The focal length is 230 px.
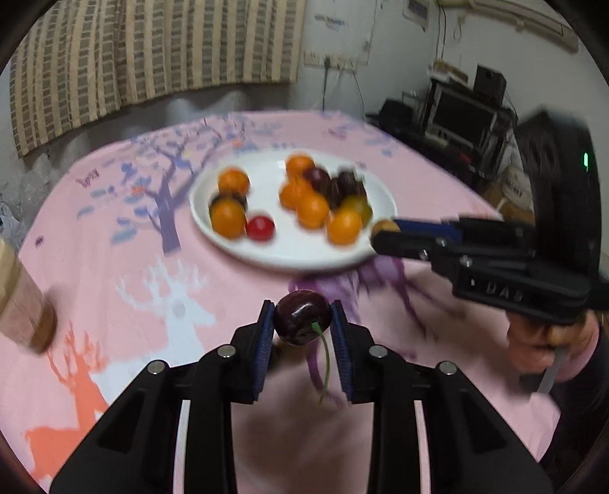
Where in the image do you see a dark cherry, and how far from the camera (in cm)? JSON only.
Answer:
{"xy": [302, 317], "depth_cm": 10.7}

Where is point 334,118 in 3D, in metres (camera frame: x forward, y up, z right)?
(0.668, 0.428, 0.107)

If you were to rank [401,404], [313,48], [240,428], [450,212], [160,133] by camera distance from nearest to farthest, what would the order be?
[401,404] → [240,428] → [450,212] → [160,133] → [313,48]

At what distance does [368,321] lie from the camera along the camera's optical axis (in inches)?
7.80

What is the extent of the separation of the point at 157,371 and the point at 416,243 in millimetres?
144

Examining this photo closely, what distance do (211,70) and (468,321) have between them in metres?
1.121

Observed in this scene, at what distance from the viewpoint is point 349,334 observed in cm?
9.1

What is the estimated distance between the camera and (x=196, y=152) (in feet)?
1.340

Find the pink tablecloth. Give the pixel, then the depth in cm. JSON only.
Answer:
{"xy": [114, 266], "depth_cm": 20.4}

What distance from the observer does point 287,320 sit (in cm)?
10.7

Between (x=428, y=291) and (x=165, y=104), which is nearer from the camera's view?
(x=428, y=291)

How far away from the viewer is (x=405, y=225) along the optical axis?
0.539ft

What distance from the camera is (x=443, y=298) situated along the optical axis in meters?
0.220

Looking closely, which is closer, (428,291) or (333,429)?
(333,429)

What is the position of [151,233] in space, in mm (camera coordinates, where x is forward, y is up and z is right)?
(248, 20, -186)

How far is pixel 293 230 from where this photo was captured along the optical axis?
26.4cm

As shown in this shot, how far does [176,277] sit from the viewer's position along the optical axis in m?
0.208

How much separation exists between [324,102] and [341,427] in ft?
4.471

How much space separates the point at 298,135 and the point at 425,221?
0.464 meters
